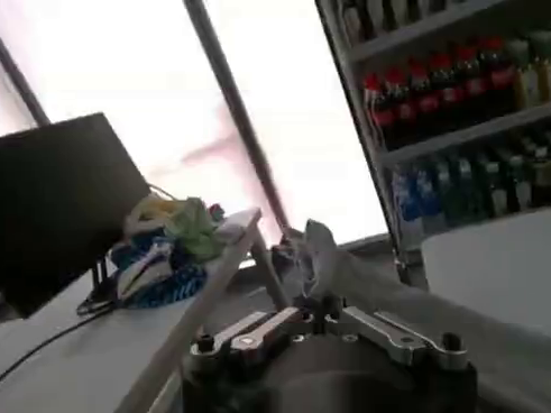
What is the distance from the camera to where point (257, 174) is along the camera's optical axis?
2094mm

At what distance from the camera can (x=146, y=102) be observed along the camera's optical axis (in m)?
2.142

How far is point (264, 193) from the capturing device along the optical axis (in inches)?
84.60

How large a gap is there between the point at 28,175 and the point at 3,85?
194.1 cm

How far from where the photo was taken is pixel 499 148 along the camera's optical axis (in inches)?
50.51

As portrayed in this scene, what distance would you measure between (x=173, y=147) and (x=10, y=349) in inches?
61.05

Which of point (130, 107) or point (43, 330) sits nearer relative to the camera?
point (43, 330)

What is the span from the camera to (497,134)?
1.343 metres

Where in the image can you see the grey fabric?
(321, 253)

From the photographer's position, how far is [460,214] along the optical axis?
125.9cm

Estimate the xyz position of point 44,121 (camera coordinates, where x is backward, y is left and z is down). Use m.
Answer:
(-2.340, 1.417, -0.519)

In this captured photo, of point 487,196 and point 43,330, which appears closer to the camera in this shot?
point 43,330

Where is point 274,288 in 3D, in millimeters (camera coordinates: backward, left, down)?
(-1102, 2, 246)

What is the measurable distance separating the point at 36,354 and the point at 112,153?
1.683ft

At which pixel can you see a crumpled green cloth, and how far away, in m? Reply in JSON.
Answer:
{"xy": [186, 226], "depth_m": 0.888}

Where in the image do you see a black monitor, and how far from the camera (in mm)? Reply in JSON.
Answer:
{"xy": [36, 212], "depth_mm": 750}

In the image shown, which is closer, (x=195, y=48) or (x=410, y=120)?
(x=410, y=120)

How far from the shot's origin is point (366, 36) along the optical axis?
1.170 meters

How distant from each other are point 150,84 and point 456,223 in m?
1.723

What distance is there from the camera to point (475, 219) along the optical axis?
1248mm
